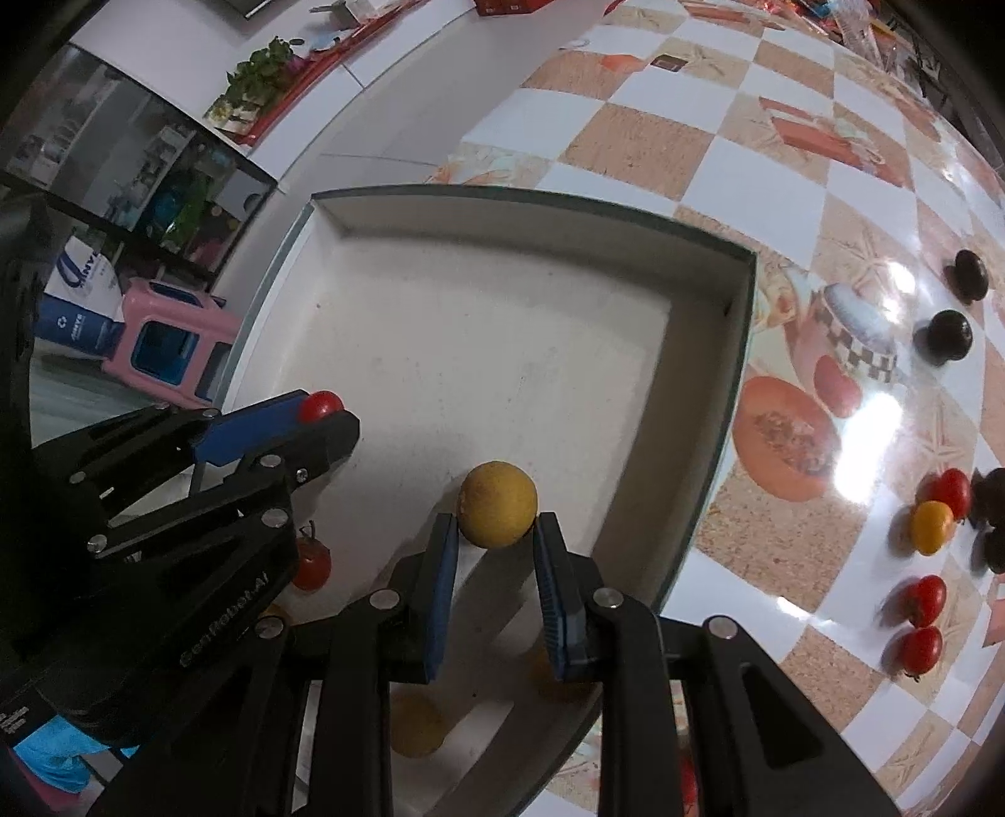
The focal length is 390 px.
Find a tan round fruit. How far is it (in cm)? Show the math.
Position in the image: (497, 503)
Endpoints: (497, 461), (497, 547)
Apparent size = 547 - 461 = 86 px
True size ≈ 2.6 cm
Depth = focal length * true size / apparent size = 390 * 2.6 / 86 = 11.8 cm
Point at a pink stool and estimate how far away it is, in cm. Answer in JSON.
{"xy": [176, 339], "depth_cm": 96.4}
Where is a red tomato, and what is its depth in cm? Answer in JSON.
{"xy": [319, 404], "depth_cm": 14.6}
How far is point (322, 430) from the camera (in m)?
0.129
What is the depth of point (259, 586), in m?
0.072
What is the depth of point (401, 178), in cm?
96.4
